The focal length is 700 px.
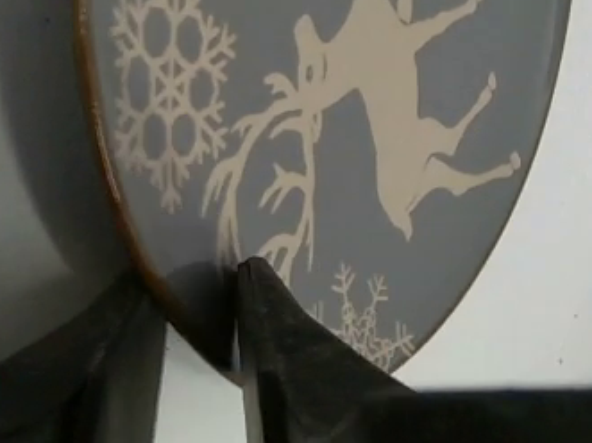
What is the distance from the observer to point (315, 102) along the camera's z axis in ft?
0.53

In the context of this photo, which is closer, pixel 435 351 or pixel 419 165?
pixel 419 165

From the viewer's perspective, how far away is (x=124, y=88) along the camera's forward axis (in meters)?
0.12

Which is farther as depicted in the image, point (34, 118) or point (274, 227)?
point (274, 227)

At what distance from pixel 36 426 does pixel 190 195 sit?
73 millimetres

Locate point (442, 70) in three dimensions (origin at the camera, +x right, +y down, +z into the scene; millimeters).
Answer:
(42, -44, 205)

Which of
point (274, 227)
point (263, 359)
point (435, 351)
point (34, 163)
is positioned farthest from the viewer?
point (435, 351)

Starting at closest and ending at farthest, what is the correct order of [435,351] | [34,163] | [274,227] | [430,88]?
[34,163] < [274,227] < [430,88] < [435,351]

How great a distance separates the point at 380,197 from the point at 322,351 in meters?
0.10

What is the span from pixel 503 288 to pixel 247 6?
0.26m

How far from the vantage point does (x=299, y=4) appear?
0.499 ft

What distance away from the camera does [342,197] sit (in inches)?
6.94

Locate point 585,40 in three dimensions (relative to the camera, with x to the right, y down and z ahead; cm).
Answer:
(15.6, -9.9, 39.2)

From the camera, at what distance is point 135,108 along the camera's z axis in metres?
0.12

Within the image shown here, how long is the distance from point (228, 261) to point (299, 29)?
53mm

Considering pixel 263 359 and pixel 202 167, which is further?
pixel 202 167

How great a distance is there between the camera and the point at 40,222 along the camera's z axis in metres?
0.12

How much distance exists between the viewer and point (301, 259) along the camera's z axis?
168 mm

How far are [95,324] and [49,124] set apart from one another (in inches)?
1.41

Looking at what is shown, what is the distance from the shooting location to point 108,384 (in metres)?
0.10

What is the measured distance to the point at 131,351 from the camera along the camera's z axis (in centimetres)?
11.9

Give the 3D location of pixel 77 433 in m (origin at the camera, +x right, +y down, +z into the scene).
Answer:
(-0.025, 0.024, 0.079)

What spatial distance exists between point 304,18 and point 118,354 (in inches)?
3.41
